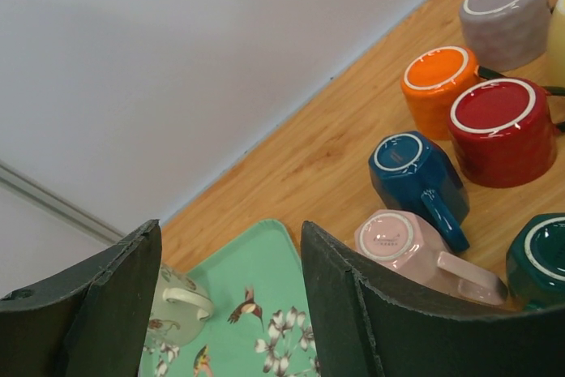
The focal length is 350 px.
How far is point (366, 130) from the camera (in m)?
0.55
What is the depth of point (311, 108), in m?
0.67
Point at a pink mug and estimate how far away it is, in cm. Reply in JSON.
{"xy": [400, 241], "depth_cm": 30.3}
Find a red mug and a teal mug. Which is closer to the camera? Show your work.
Red mug: pixel (502, 129), depth ≈ 32.4 cm
Teal mug: pixel (538, 255), depth ≈ 23.4 cm
Depths: 23.4 < 32.4
Closer: teal mug
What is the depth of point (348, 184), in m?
0.51
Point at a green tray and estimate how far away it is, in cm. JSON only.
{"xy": [237, 348], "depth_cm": 47.1}
